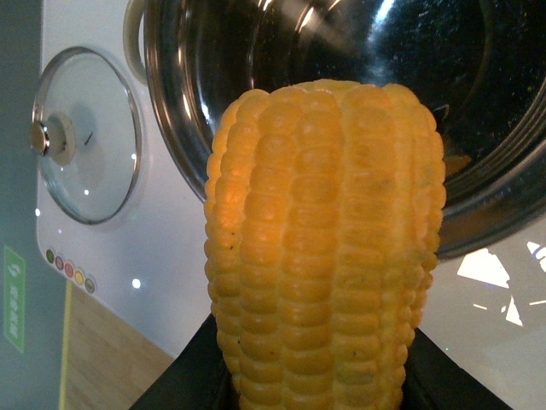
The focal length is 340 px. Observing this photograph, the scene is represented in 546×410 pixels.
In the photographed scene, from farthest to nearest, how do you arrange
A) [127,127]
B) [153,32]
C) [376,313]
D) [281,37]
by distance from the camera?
[127,127], [281,37], [153,32], [376,313]

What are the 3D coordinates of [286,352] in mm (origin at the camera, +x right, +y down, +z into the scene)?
(2, 26, 63)

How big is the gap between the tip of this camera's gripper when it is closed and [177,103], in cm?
16.1

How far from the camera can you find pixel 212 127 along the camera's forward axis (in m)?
0.220

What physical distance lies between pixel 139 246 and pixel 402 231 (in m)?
0.438

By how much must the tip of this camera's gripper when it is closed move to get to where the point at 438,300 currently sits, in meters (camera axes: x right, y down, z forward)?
(0.126, 0.052, 0.175)

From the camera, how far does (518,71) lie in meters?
0.211

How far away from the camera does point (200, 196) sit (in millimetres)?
201

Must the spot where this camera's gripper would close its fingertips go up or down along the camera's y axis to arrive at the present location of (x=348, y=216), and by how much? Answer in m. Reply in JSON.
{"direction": "up", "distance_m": 0.021}

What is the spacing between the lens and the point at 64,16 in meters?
0.452

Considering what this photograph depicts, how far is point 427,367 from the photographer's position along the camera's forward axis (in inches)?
2.52

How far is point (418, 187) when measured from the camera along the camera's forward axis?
65 millimetres

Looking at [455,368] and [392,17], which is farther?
[392,17]

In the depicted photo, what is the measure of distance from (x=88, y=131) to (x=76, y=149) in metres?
0.038

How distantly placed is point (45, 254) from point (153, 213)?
0.286 meters

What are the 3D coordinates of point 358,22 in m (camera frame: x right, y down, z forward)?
(0.064, -0.140, 0.254)

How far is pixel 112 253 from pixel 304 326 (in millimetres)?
482

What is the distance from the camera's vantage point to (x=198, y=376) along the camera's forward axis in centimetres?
6.1

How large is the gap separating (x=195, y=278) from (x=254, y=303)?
0.360 meters

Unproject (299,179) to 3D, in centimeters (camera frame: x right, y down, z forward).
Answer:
(0.5, -0.5, 6.3)

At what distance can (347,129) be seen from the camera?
0.209 ft

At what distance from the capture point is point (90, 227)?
49.7 centimetres

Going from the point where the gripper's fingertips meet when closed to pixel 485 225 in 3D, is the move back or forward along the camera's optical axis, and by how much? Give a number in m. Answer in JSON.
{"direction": "forward", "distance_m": 0.041}

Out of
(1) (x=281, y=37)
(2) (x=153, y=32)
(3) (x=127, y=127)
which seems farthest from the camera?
(3) (x=127, y=127)

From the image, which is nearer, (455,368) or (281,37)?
(455,368)

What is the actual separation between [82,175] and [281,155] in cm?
49.6
